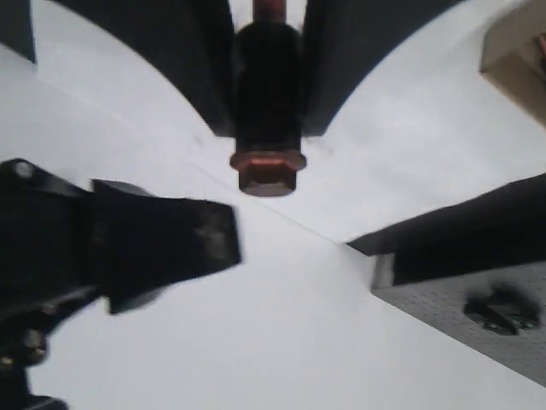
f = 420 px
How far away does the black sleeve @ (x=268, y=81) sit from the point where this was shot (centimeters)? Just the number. 10.4
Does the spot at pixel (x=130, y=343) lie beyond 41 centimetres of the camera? Yep.
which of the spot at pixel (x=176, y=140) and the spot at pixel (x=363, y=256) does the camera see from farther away spot at pixel (x=363, y=256)
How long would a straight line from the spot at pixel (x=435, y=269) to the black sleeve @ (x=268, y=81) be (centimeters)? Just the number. 63.8
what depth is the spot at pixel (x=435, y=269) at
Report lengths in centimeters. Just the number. 67.5
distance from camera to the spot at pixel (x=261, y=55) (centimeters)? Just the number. 10.4
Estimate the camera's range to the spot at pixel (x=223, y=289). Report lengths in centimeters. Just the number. 65.7
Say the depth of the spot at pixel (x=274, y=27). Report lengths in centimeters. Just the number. 10.5
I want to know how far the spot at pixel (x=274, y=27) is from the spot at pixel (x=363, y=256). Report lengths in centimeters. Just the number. 74.0
